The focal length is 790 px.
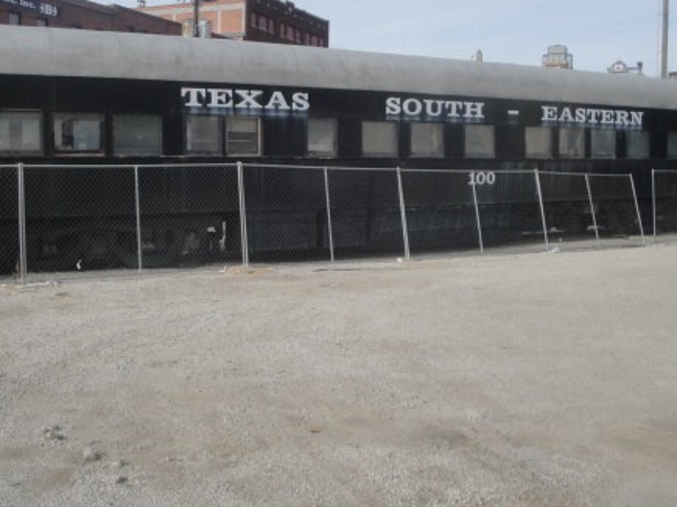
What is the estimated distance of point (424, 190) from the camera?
1564 centimetres

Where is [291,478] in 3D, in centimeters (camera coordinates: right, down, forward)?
(-25, 121, 432)

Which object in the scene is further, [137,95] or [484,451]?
[137,95]

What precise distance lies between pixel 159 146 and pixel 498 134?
7.53 metres

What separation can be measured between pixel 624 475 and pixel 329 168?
9.81 m

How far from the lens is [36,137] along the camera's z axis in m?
12.1

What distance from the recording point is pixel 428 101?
15.8 metres

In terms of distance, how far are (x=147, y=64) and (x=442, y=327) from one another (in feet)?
24.4

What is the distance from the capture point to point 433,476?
4.37m

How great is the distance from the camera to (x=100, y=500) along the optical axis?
396 centimetres

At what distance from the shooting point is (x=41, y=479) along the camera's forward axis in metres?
4.21

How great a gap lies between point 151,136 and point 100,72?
1.31 m

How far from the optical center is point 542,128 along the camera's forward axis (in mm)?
17722

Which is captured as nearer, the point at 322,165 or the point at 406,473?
the point at 406,473

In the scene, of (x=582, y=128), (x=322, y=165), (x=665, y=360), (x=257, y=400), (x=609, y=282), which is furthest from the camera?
(x=582, y=128)

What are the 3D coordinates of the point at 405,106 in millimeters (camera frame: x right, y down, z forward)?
(1308, -2885, 15468)

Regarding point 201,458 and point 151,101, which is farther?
point 151,101

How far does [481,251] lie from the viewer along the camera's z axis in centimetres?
1597

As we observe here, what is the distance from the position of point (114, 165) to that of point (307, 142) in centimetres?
381

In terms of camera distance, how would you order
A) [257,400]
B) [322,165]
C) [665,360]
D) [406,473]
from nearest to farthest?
[406,473]
[257,400]
[665,360]
[322,165]

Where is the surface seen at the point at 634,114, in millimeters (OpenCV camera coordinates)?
(7200, -3408, 19566)

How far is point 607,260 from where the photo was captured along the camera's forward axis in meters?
14.0

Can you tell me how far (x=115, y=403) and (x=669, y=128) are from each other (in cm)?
1850
